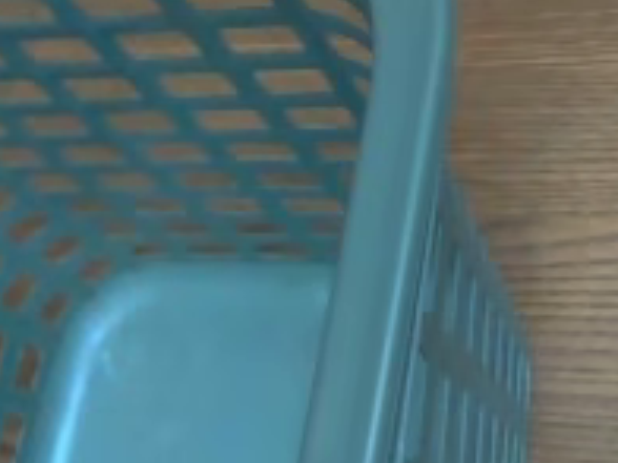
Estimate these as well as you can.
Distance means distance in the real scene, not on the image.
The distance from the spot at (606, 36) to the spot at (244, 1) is 0.261 meters.
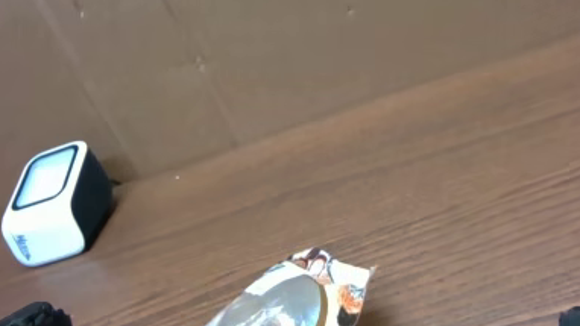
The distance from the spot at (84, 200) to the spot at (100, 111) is 0.135 meters.
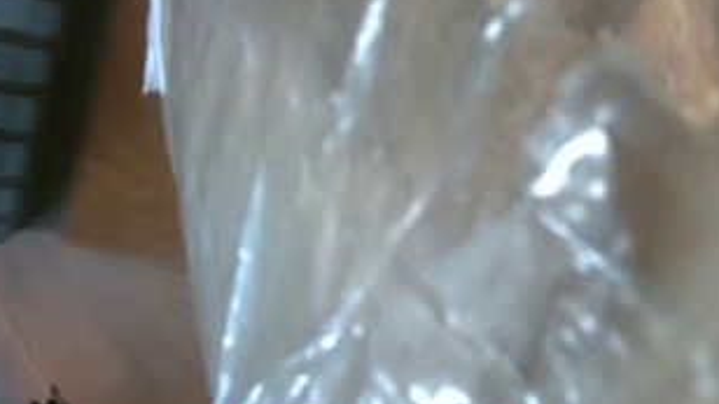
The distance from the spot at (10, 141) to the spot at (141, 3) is 0.142 meters.
